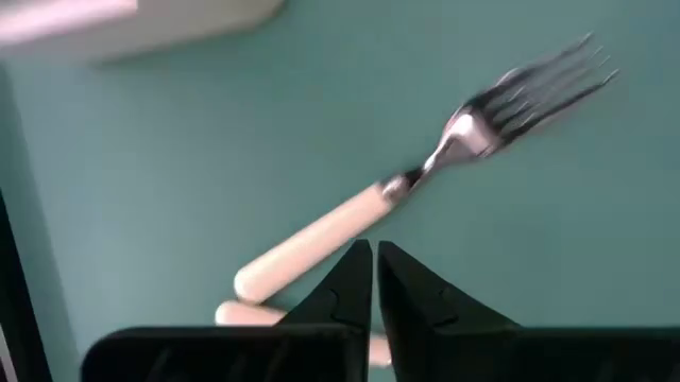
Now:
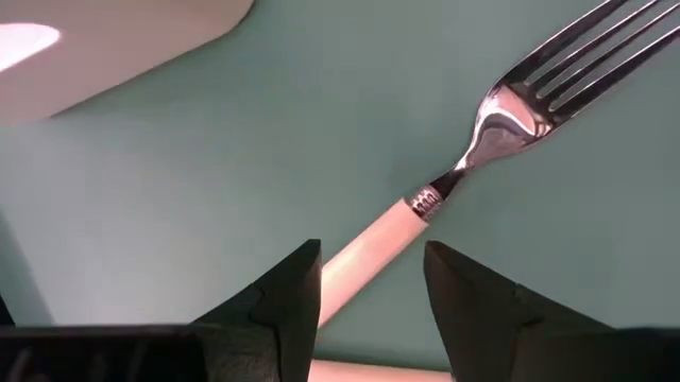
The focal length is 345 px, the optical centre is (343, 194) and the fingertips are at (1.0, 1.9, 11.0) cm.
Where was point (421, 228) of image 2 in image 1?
[389, 208]
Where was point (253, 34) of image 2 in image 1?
[277, 28]
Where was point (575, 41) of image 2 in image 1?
[526, 79]
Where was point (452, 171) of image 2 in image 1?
[421, 166]
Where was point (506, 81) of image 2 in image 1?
[472, 104]
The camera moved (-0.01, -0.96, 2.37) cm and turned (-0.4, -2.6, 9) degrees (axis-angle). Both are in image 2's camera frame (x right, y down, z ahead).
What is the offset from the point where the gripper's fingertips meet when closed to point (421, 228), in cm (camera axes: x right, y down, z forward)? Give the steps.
Same point in image 1: (389, 208)
Lens distortion: small
Corrected for the turn = (389, 208) rotated by (0.4, 2.6, -9) degrees = (406, 197)
Shift in y = 197 - 228 = -31 px
Pixels from centre = 197 - 194 = 3 px
Depth = (focal length * move down - pixels from centre * move ahead) / shift = (345 * (-0.96) - 3 * 2.37) / (-31) = (-331.2 - 7.11) / (-31) = -338.31 / (-31) = 10.9 cm
Right of the camera = (x - centre x) * depth / focal length = (421 - 343) * 10.9 / 345 = 2.5 cm
Down from the camera = (y - centre y) * depth / focal length = (228 - 194) * 10.9 / 345 = 1.1 cm
Offset = (right, down, depth) - fingertips = (2.5, 1.1, 10.9) - (1.0, 1.9, 11.0) = (1.5, -0.8, -0.1) cm
Between the fingers? yes
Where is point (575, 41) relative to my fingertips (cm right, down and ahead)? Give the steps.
Same point in image 1: (526, 79)
Lens distortion: small
Corrected for the turn = (526, 79) rotated by (0.4, 2.6, -9) degrees = (526, 44)
Shift in x = 526 - 575 = -49 px
Pixels from centre = 526 - 343 = 183 px
Depth = (focal length * move right - pixels from centre * move ahead) / shift = (345 * (-0.01) - 183 * 2.37) / (-49) = (-3.45 - 433.71) / (-49) = -437.16 / (-49) = 8.9 cm
Right of the camera = (x - centre x) * depth / focal length = (575 - 343) * 8.9 / 345 = 6.0 cm
Down from the camera = (y - centre y) * depth / focal length = (41 - 194) * 8.9 / 345 = -3.9 cm
Offset = (right, down, depth) - fingertips = (6.0, -3.9, 8.9) - (1.0, 1.9, 11.0) = (5.0, -5.8, -2.1) cm
Between the fingers? no
